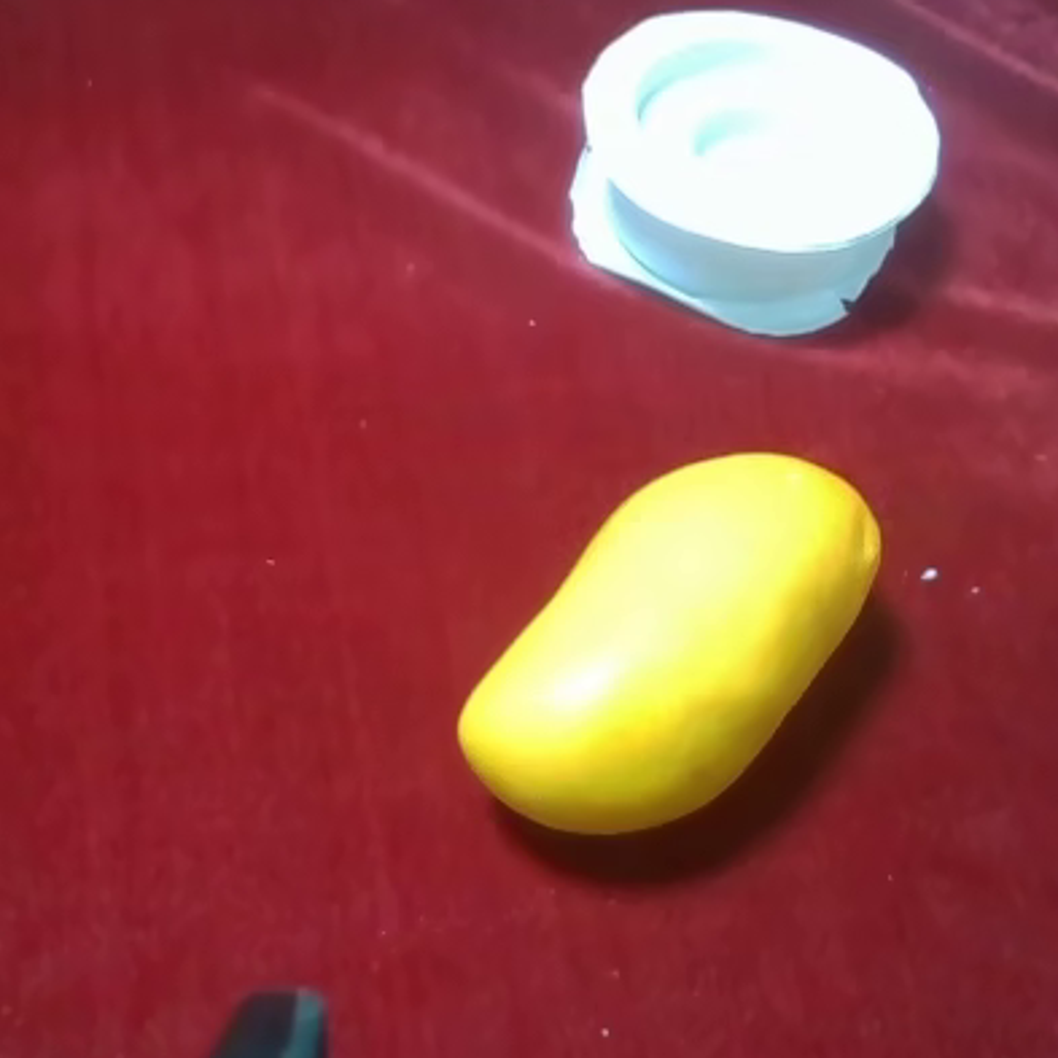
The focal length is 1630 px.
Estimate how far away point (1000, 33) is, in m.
0.55
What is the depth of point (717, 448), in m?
0.45
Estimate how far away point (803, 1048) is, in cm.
35.1
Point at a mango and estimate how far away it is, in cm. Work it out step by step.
Location: (714, 593)
Opposite edges: (577, 566), (778, 724)
Span in pixels = √((778 − 577)² + (724 − 566)²) = 256 px
Actual span ≈ 5.6 cm
Depth = focal length × actual span / span in pixels = 1630 × 5.6 / 256 = 35.7 cm
